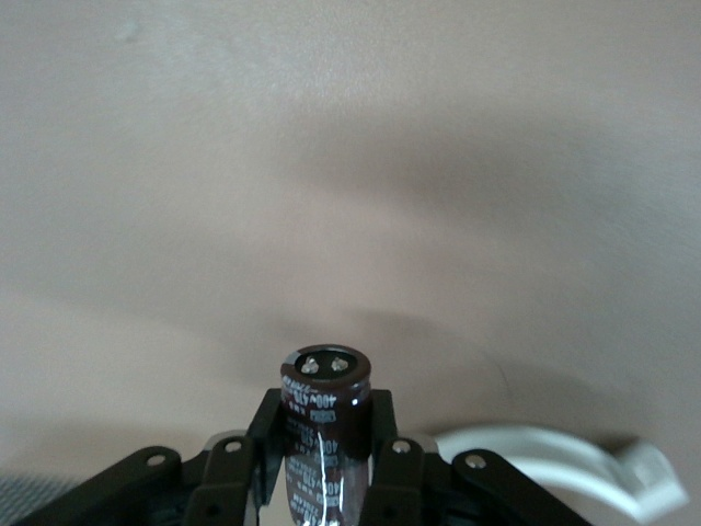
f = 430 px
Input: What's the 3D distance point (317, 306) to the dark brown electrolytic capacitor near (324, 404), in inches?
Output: 3.0 inches
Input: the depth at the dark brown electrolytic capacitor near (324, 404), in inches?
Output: 5.1 inches
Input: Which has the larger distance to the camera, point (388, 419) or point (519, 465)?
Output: Point (519, 465)
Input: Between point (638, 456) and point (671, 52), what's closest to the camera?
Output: Point (671, 52)
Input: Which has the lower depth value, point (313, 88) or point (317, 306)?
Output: Point (313, 88)
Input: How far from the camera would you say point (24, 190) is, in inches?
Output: 7.7 inches
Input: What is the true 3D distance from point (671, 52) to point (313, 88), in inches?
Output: 5.3 inches
